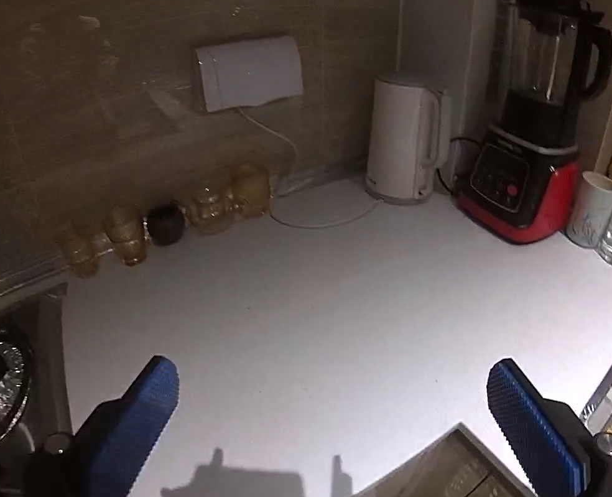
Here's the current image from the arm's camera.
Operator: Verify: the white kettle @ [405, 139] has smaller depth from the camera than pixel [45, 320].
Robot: no
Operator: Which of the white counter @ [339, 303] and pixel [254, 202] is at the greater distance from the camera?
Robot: I think pixel [254, 202].
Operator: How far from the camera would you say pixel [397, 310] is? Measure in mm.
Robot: About 529 millimeters.
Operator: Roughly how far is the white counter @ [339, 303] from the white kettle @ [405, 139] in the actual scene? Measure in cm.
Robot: ~35.1 centimeters
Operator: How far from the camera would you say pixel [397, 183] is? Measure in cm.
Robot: I'd estimate 74.6 centimeters.
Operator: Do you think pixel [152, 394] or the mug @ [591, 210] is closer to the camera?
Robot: Pixel [152, 394] is the nearer one.
